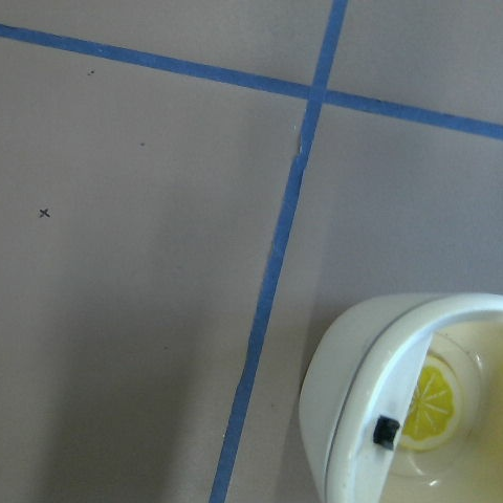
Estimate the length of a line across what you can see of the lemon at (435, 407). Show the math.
Actual span ≈ 5.7 cm
Edge pixels: (423, 449), (448, 366)
Apparent span = sqrt((448 - 423)^2 + (449 - 366)^2) = 87 px
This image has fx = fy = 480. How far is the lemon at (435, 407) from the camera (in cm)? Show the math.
Depth = focal length * actual span / apparent span = 480 * 5.7 / 87 = 31.4 cm
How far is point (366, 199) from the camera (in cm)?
33.0
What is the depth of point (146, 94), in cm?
34.5
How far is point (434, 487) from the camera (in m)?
0.313
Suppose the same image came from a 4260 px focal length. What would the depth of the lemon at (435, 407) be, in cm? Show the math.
Depth = focal length * actual span / apparent span = 4260 * 5.7 / 87 = 279.1 cm
